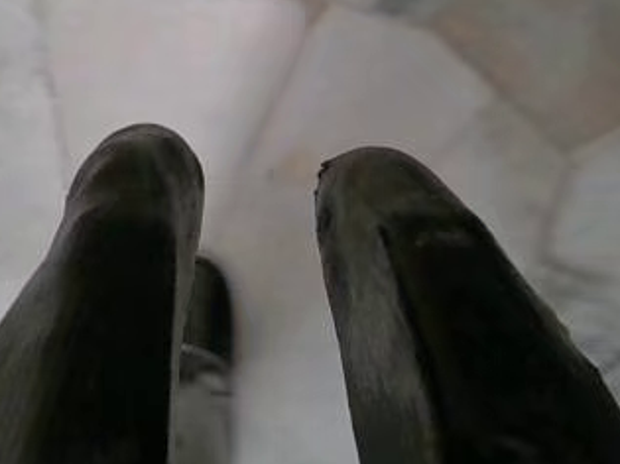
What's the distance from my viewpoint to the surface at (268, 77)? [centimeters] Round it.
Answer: About 62 centimeters.
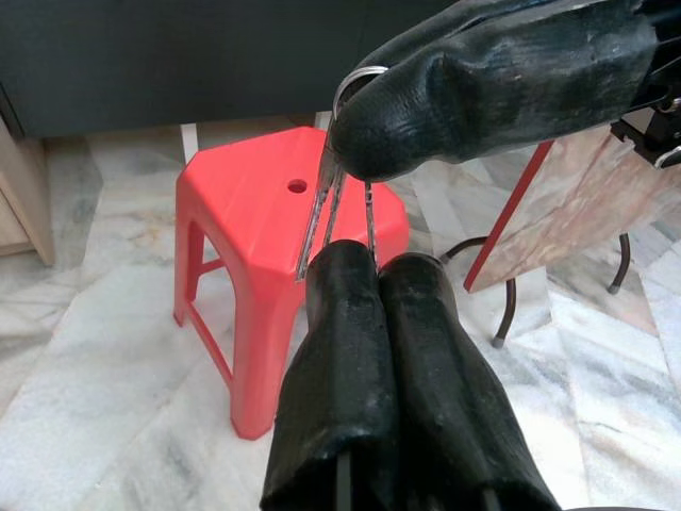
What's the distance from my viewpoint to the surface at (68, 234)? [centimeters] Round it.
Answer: About 96 centimeters.
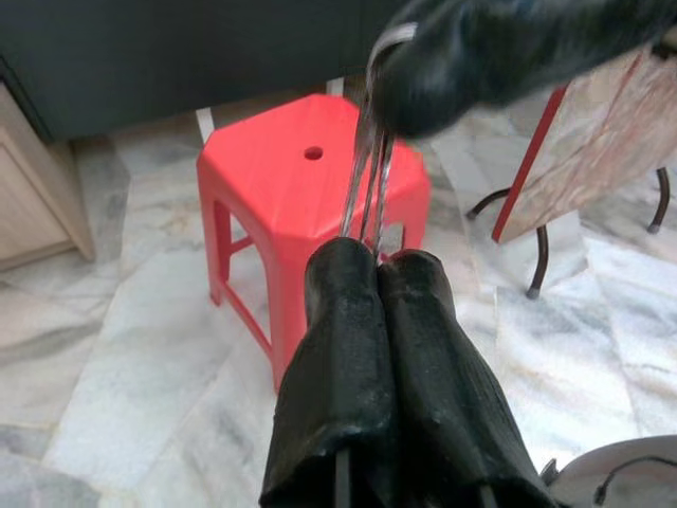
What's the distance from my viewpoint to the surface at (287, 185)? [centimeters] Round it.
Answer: About 57 centimeters.
